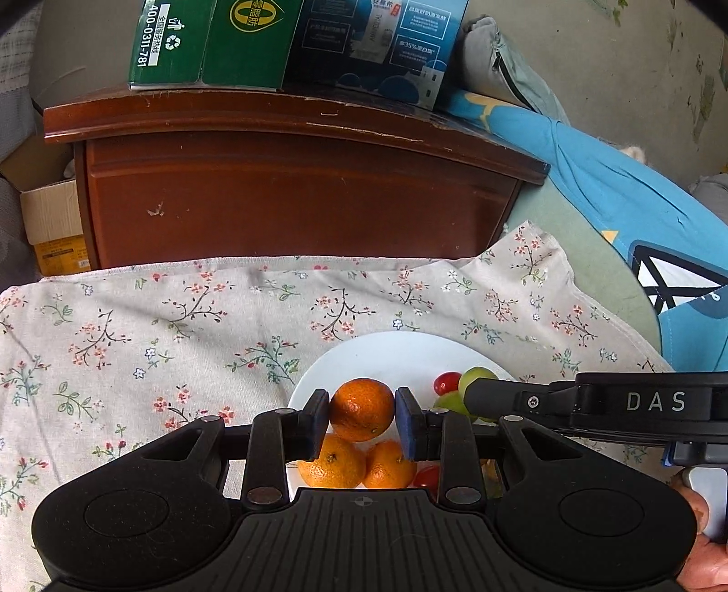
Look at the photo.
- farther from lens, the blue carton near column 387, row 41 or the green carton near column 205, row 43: The blue carton
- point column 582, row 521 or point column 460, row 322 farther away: Point column 460, row 322
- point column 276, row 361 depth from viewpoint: 23.5cm
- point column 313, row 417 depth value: 11.6cm
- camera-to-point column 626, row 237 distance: 25.2cm
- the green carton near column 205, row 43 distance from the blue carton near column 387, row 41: 33.0cm
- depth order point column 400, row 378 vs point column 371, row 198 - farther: Point column 371, row 198
